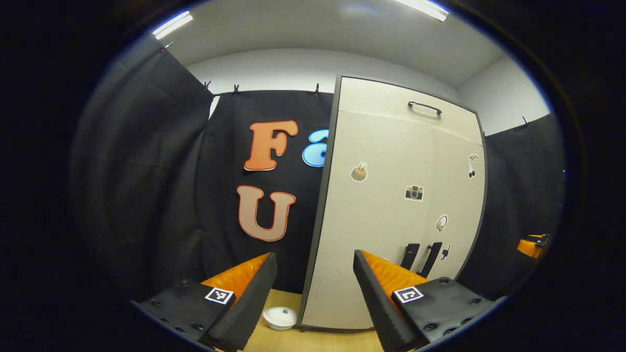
what depth is pixel x=215, y=126 at
(Unit: inches) Leave out the unit. 39.1
What's the camera's distance to pixel x=219, y=254 (inches)? Leave out the unit. 33.6
Depth reading at pixel x=309, y=232 (inches)? Leave out the unit. 33.3
Pixel x=329, y=88 and pixel x=309, y=232: distance (inches)? Leave out the unit. 45.3
Which is closer: pixel x=313, y=260, pixel x=215, y=133? pixel x=313, y=260
Pixel x=257, y=224 or pixel x=329, y=88, which one's closer? pixel x=257, y=224
Q: distance between pixel x=215, y=133 and pixel x=215, y=126 (inches)? Leave out the unit. 2.7
